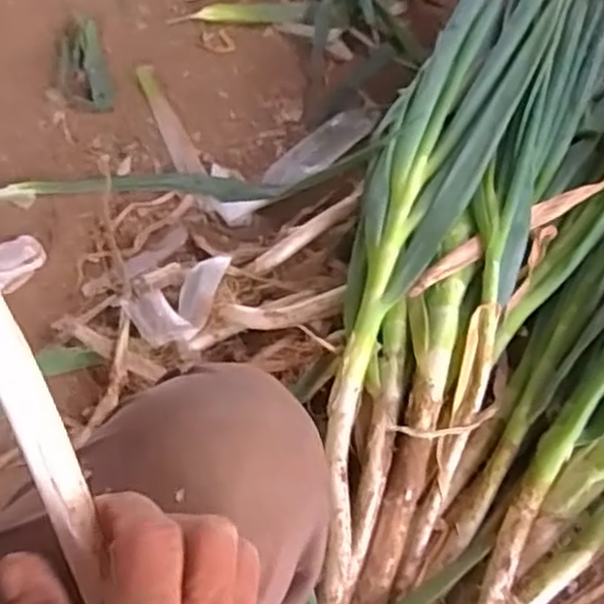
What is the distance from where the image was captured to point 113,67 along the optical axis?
1.032 metres

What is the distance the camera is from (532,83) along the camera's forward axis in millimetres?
802

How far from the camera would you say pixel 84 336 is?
2.605 feet

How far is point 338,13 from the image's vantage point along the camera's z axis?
3.487ft

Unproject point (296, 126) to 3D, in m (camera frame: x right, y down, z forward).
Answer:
(-0.006, -0.223, 0.972)

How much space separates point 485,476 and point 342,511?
0.152 m

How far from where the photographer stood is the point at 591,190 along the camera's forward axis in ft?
2.488

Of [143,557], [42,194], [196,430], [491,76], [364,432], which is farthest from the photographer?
[42,194]

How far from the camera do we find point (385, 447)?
678 mm

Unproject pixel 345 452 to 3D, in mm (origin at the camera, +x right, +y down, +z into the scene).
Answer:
(40, 138, 667)

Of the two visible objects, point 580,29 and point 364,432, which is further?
point 580,29

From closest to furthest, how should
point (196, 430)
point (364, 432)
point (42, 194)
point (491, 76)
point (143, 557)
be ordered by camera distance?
point (143, 557) < point (196, 430) < point (364, 432) < point (491, 76) < point (42, 194)

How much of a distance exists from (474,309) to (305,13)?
56.1 cm

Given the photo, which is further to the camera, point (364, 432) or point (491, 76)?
point (491, 76)

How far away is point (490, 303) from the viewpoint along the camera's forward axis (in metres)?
0.718

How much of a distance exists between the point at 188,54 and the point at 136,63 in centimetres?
7.1

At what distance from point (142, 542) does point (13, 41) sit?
3.248ft

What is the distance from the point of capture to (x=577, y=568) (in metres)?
0.643

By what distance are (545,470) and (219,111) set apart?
61.0 cm

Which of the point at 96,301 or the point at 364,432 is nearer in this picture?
the point at 364,432

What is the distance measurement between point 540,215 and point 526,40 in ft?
0.656

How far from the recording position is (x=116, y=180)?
924mm

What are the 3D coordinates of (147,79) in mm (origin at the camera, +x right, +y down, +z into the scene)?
(-202, -292, 1016)
